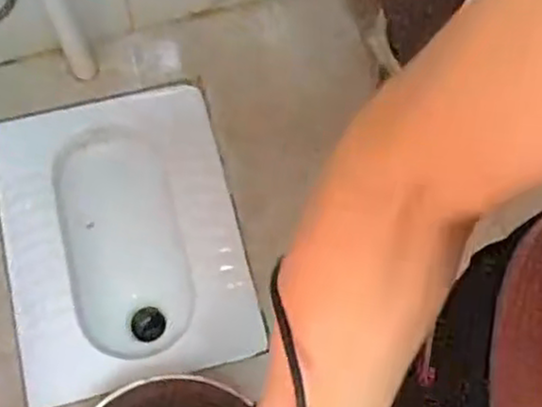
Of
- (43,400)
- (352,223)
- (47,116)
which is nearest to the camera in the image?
(352,223)

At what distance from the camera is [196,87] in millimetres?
1434

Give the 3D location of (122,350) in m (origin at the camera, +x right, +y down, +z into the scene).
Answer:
(-0.281, 0.277, 1.383)

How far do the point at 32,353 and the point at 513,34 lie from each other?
1.18 m

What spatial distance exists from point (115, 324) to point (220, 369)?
24.6 centimetres

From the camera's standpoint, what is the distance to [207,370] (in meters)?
1.29

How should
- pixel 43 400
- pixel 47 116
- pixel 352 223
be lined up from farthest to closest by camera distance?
pixel 47 116 > pixel 43 400 > pixel 352 223

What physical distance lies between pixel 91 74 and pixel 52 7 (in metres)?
0.16

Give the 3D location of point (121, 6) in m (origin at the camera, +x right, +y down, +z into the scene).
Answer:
(-0.272, -0.357, 1.321)

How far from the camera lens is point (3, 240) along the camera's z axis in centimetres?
131.9

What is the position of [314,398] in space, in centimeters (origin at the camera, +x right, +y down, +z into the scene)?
(2.2, 9.9, 37.6)

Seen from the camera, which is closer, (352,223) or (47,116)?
(352,223)

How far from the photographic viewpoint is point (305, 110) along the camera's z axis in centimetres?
146.5

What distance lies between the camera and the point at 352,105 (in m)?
1.49

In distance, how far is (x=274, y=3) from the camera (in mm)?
1433

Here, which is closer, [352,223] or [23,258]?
[352,223]

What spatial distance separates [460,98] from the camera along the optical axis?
0.27 meters

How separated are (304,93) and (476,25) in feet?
4.01

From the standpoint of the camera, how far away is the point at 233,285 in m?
1.35

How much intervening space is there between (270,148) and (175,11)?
31.5cm

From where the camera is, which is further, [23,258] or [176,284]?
[176,284]

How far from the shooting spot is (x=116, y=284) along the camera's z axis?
1.43 meters

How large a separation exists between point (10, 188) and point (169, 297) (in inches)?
14.60
